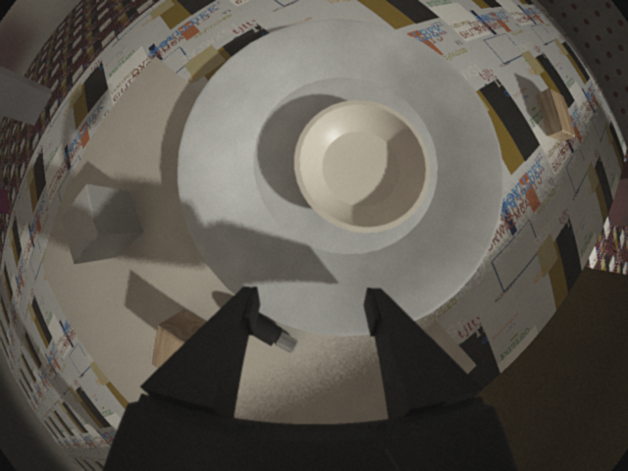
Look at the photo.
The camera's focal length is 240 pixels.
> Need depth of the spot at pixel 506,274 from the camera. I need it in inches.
The camera is 5.5 in from the spot at pixel 506,274.
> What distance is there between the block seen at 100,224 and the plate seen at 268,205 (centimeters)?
Estimated: 11.1 cm.
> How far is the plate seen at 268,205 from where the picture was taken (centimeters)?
That's 13.8 cm.
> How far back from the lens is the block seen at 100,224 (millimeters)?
I'd say 104 mm.
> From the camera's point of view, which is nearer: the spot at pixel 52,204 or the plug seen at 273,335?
The nearer one is the plug seen at 273,335.
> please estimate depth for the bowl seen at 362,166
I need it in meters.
Roughly 0.132 m.
